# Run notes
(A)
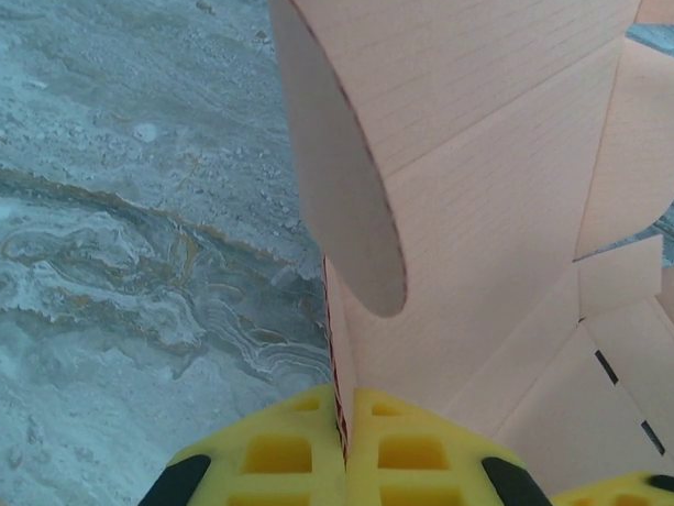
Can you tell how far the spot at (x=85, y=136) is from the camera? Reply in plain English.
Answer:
The depth is 7.9 inches.
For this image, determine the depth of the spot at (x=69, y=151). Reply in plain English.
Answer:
It's 7.8 inches away.
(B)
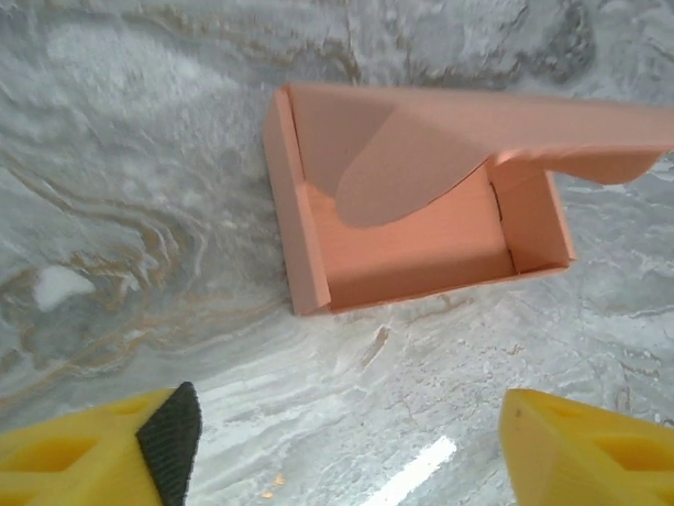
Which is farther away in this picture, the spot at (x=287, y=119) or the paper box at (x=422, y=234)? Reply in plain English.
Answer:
My answer is the paper box at (x=422, y=234).
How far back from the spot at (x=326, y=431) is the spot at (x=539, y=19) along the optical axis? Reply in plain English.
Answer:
By about 5.6 inches.
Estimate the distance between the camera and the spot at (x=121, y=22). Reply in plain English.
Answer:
Estimated at 8.8 inches.
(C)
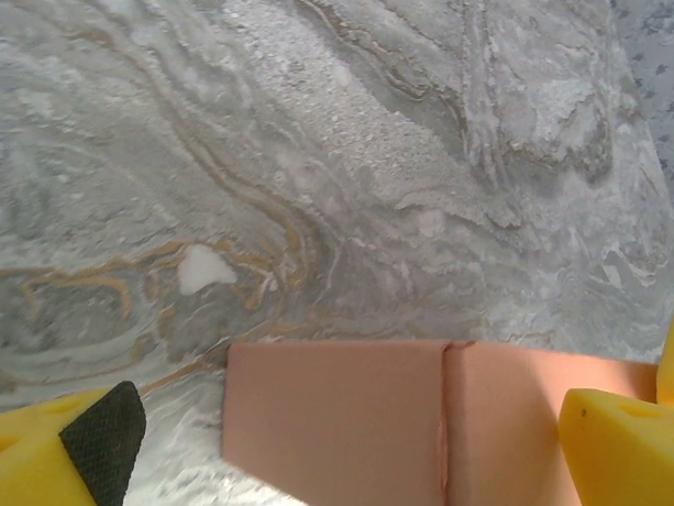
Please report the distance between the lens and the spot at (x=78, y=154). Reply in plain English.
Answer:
The spot at (x=78, y=154) sits about 5.6 inches away.
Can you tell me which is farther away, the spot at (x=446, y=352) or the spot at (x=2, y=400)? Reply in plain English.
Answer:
The spot at (x=2, y=400), by depth.
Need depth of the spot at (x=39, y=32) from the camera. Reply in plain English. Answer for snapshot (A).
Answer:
Looks like 8.2 inches.
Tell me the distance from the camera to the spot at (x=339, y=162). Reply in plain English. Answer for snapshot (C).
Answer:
8.3 inches, roughly.
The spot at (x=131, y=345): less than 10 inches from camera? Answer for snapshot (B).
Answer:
yes
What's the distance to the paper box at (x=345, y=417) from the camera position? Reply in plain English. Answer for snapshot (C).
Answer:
That's 3.9 inches.
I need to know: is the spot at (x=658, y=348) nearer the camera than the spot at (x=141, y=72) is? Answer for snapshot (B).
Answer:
no
